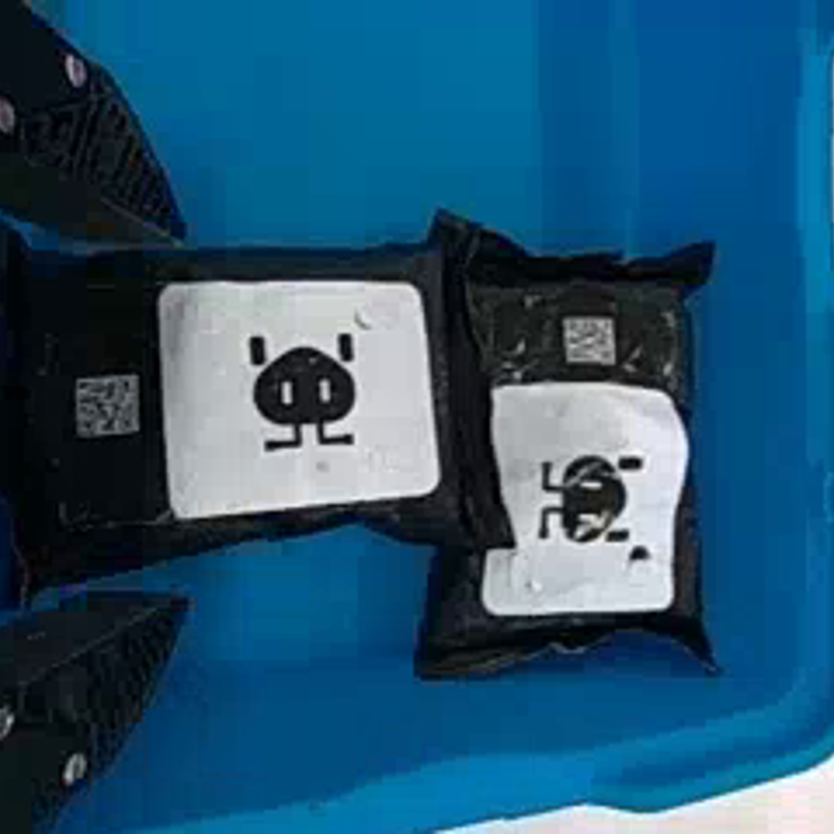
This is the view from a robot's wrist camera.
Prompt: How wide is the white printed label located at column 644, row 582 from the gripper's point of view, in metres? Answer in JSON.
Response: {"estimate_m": 0.051}

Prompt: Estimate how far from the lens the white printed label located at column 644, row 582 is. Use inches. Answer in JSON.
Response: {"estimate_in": 8.7}

